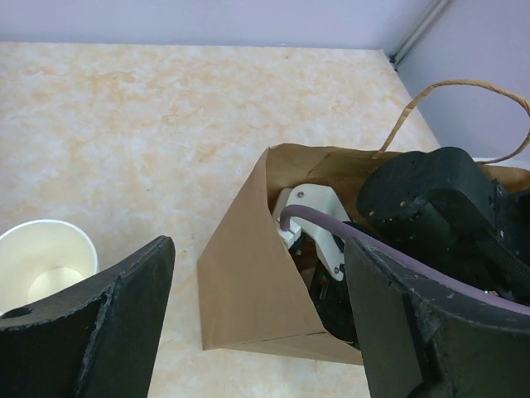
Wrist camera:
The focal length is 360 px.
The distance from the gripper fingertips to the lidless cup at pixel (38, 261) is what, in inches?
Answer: Around 12.4 inches.
